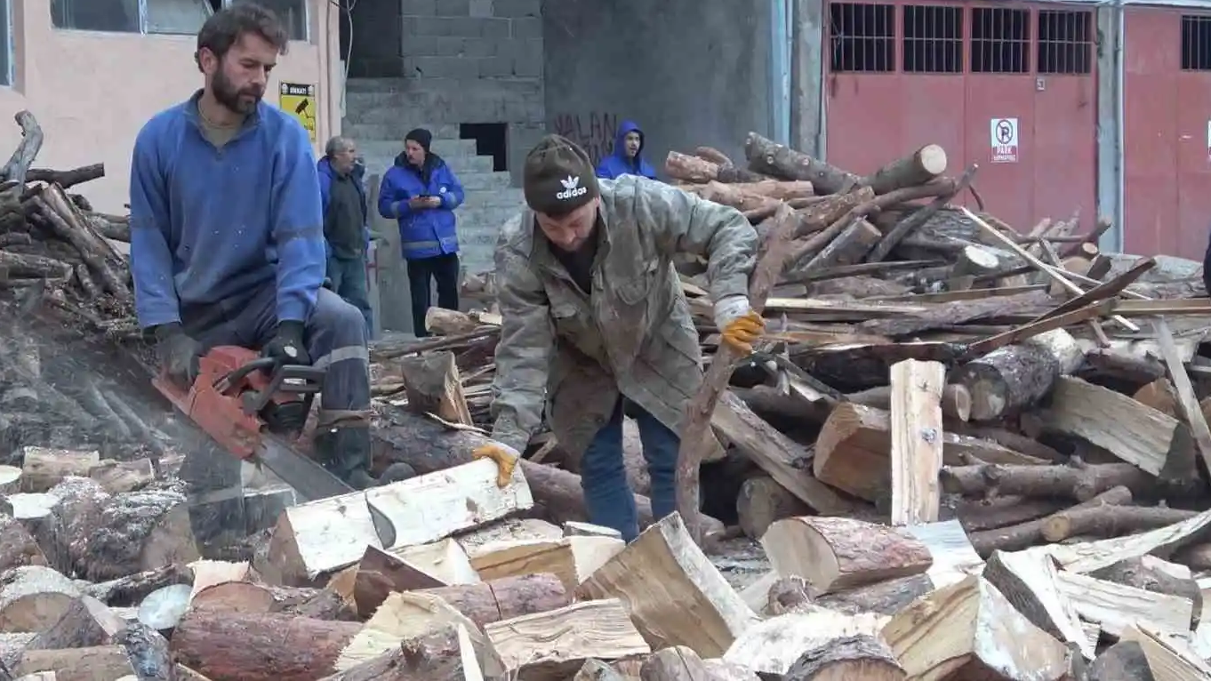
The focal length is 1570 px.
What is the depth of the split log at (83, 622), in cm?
385.0
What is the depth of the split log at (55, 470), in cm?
630.1
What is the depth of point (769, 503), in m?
6.496
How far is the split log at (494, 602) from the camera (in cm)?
382.6
